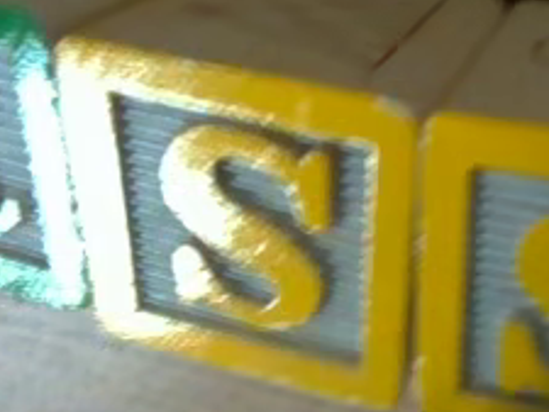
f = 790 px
1. What depth does the camera see the spot at pixel [89, 242] at? A rough figure will do. Use a full sentence.
The camera depth at the spot at pixel [89, 242] is 3 inches.
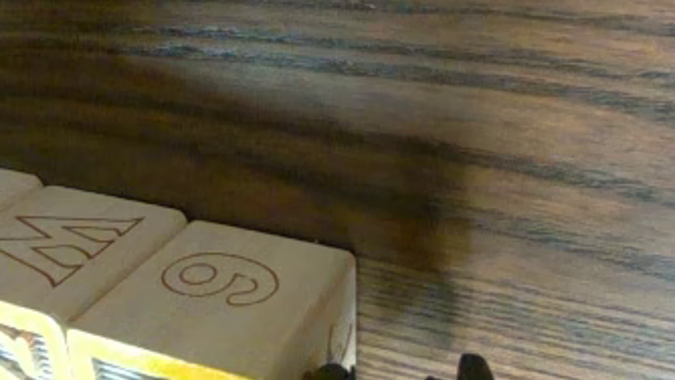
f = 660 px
2. What depth does the camera see the spot at pixel [611, 98] at? A rough figure will do. Use a full sentence.
The camera depth at the spot at pixel [611, 98] is 3 inches.
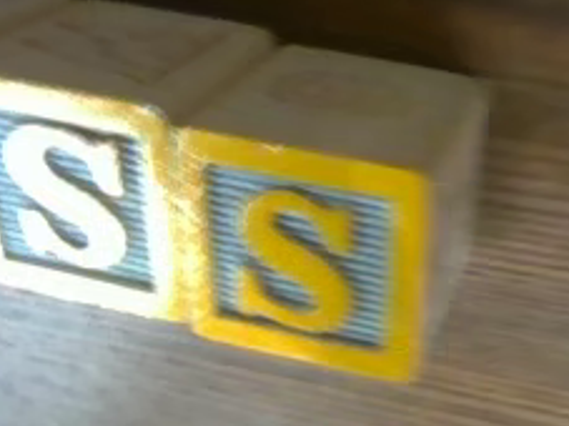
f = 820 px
3. What depth does the camera see the spot at pixel [31, 324] at? A rough figure will do. Use a full sentence.
The camera depth at the spot at pixel [31, 324] is 7 inches.
